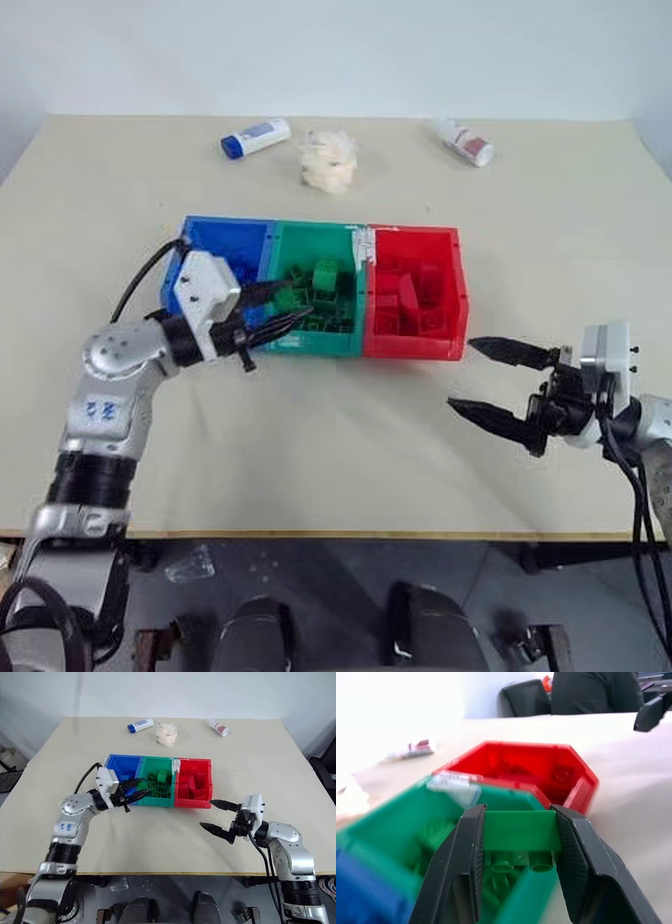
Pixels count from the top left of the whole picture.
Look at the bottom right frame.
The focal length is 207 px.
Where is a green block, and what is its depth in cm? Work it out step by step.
Pixel: (519, 831)
Edge pixels: (522, 811), (522, 865)
Apparent size = 865 − 811 = 54 px
Physical size ≈ 2.4 cm
Depth = focal length × physical size ÷ apparent size = 207 × 2.4 ÷ 54 = 9.2 cm
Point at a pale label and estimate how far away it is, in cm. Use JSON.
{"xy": [454, 784], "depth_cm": 22.7}
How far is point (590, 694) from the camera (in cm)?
87.3
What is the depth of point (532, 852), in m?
0.087
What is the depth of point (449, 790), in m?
0.232
